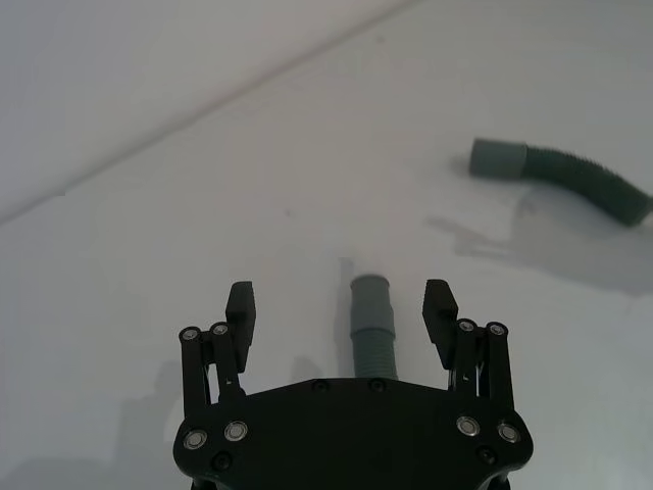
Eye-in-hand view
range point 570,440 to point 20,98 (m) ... 0.411
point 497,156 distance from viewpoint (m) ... 0.323
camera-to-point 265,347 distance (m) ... 0.266
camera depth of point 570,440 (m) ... 0.229
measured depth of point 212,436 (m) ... 0.098
